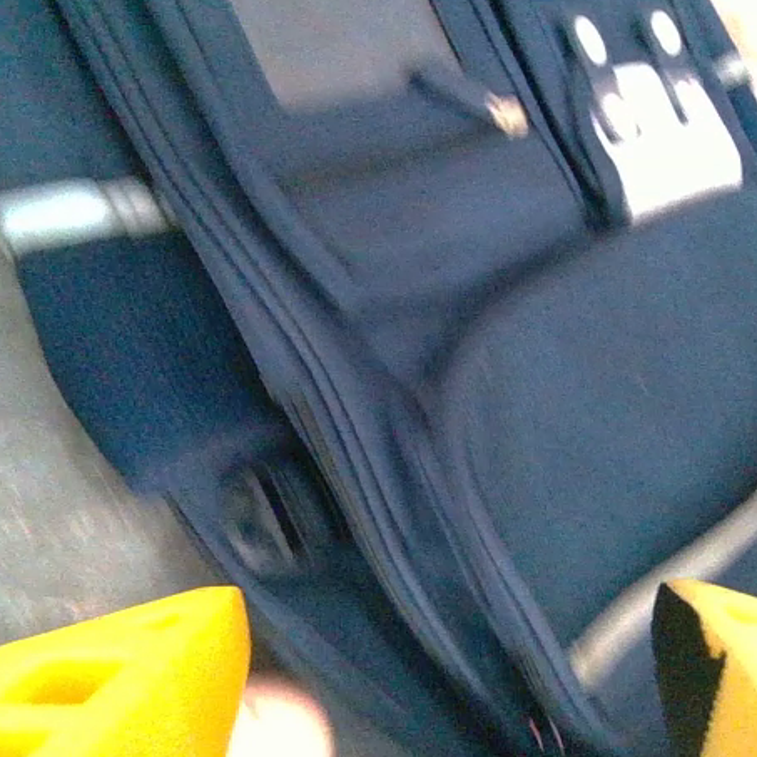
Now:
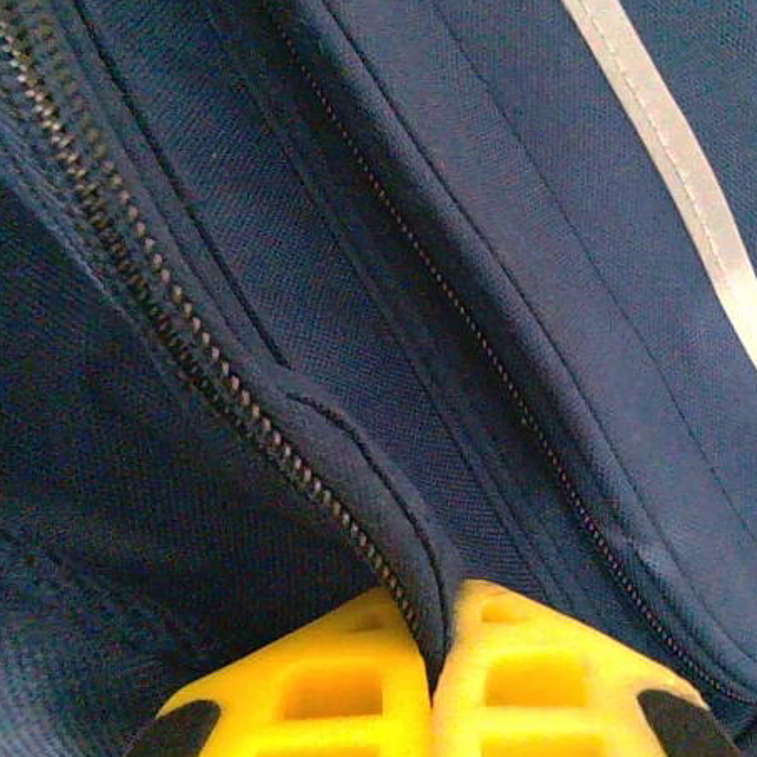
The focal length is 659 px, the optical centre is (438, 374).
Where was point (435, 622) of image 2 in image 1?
on the gripper
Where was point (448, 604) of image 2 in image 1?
on the gripper
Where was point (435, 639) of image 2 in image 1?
on the gripper
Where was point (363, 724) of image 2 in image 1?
on the gripper
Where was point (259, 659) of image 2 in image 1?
on the gripper
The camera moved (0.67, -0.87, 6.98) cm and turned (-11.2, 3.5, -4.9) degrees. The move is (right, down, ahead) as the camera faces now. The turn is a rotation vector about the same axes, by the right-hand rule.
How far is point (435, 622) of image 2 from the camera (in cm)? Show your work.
Match in image 1: it moves with the camera, so can't triangulate
Depth ~ 7.5 cm
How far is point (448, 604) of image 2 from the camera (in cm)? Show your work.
Match in image 1: it moves with the camera, so can't triangulate
Depth ~ 7.4 cm
